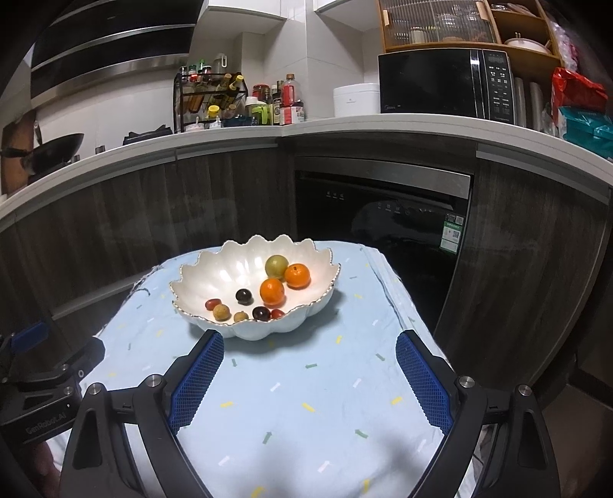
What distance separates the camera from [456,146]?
35.8 centimetres

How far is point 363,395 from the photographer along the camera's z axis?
0.770ft

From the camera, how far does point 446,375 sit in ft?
0.236

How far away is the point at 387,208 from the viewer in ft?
1.835

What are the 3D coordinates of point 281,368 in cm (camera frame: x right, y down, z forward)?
(-3.5, 13.3, 28.0)

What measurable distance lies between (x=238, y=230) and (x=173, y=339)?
53.0 cm

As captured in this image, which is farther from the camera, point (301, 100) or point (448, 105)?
point (301, 100)

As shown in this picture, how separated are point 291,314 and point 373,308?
16.3 centimetres

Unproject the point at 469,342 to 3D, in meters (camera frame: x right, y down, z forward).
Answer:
(0.397, 0.190, 0.458)

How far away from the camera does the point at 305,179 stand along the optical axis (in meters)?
0.764

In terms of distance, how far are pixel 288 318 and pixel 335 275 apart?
11.6 cm

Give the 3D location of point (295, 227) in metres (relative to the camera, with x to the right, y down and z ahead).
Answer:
(-0.053, -0.146, 0.912)

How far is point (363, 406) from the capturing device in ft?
0.729

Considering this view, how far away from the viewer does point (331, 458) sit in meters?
0.168

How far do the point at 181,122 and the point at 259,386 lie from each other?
103.8 centimetres

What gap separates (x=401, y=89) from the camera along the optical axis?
538 mm

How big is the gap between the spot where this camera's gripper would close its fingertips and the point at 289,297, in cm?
28.6

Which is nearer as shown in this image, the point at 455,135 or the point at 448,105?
the point at 455,135

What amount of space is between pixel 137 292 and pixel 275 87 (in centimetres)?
98.3

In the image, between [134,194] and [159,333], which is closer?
[159,333]

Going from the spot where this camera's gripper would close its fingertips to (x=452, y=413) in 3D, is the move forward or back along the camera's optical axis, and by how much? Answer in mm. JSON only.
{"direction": "back", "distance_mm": 73}

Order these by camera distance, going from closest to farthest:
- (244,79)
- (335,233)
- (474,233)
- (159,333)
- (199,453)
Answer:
(199,453) < (159,333) < (474,233) < (335,233) < (244,79)

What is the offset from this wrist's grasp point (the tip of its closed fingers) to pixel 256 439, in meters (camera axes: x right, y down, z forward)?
(-0.055, 0.143, 0.060)

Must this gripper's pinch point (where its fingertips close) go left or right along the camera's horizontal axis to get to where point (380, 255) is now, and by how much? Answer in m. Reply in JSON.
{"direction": "right", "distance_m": 0.165}

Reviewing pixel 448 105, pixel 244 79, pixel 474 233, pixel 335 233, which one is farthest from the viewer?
pixel 244 79

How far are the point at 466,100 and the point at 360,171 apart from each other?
1.266 feet

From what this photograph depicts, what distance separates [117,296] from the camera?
56.0 cm
